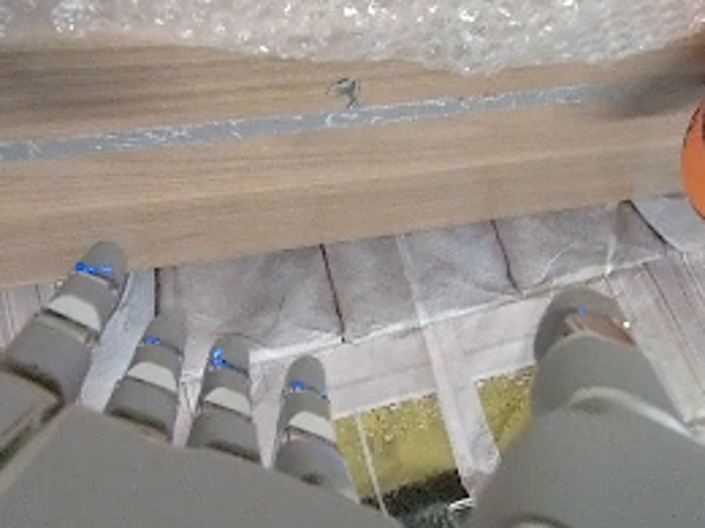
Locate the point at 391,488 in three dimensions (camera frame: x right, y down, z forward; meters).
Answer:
(0.031, 0.187, 0.539)

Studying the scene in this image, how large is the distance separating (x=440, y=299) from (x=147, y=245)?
0.946ft

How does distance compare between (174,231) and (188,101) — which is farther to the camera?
(174,231)

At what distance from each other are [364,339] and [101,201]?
299 millimetres

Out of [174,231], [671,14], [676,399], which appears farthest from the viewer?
[676,399]

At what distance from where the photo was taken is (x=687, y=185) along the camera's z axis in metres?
0.368

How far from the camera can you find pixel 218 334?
0.532m

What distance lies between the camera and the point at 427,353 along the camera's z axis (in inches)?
22.90

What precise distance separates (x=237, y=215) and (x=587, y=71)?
8.83 inches

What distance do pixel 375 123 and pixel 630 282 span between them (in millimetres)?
434

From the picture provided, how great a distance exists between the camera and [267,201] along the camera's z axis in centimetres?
40.9

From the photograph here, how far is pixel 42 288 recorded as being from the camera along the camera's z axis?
0.482 metres

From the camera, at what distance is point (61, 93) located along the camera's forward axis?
0.729ft

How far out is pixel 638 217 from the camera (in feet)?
2.298

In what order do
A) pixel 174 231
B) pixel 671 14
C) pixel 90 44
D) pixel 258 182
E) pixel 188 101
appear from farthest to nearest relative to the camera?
1. pixel 174 231
2. pixel 258 182
3. pixel 671 14
4. pixel 188 101
5. pixel 90 44

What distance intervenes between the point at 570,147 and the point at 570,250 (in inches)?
8.65

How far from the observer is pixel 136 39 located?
201 mm

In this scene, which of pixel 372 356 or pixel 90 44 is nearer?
pixel 90 44

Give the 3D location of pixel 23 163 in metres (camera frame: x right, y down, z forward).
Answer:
(-0.155, -0.044, 0.265)

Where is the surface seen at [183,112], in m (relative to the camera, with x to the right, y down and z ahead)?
(-0.076, -0.061, 0.261)

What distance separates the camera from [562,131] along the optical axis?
1.388 ft

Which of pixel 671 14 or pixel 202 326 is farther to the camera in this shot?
pixel 202 326

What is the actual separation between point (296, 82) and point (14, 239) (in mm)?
220
